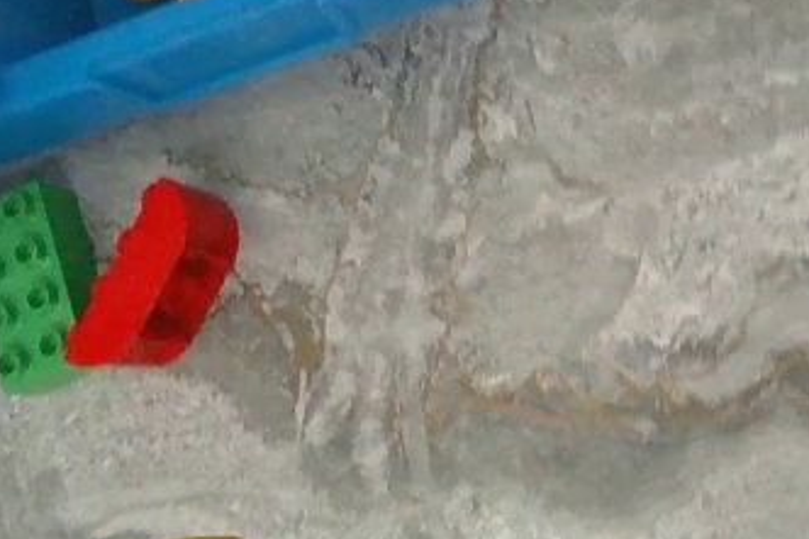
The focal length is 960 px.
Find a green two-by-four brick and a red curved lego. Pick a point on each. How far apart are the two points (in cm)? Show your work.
Green two-by-four brick: pixel (30, 247), depth ≈ 30.8 cm
Red curved lego: pixel (159, 289), depth ≈ 28.3 cm
Difference in the image plane ≈ 5.3 cm
Depth difference = 30.8 - 28.3 = 2.5 cm
Total distance = sqrt(difference in the image plane^2 + depth difference^2) = sqrt(5.3^2 + 2.5^2) = 5.9 cm
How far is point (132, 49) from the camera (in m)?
0.27
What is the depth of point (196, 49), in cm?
27.7
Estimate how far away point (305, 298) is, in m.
0.31
